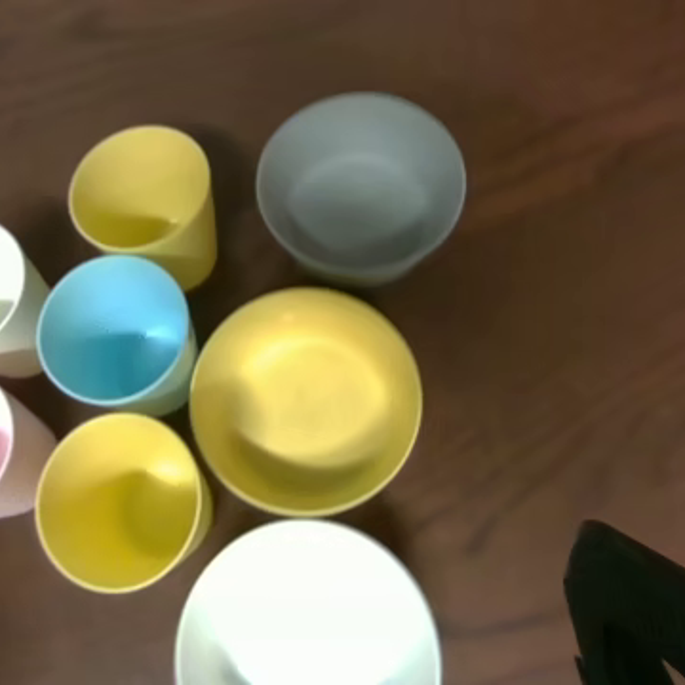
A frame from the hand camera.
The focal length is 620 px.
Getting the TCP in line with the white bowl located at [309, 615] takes 2.3 cm right and 19.5 cm down.
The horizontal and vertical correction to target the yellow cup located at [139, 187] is 7.6 cm left and 0.1 cm up.
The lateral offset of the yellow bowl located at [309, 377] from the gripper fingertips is 2.6 cm right.
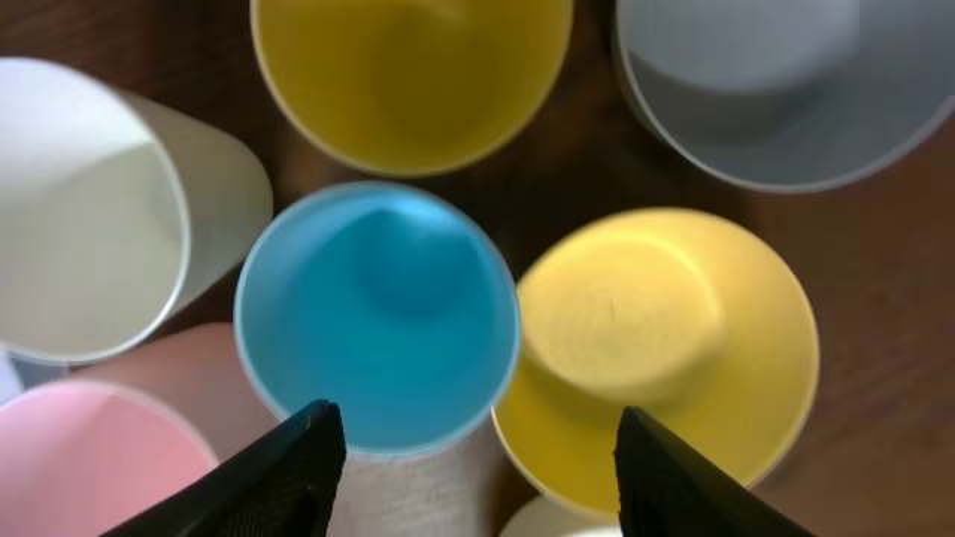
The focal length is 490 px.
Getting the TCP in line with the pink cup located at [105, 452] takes 13.7 cm left and 6.6 cm down.
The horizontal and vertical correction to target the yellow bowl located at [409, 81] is 2.6 cm left and 5.8 cm up.
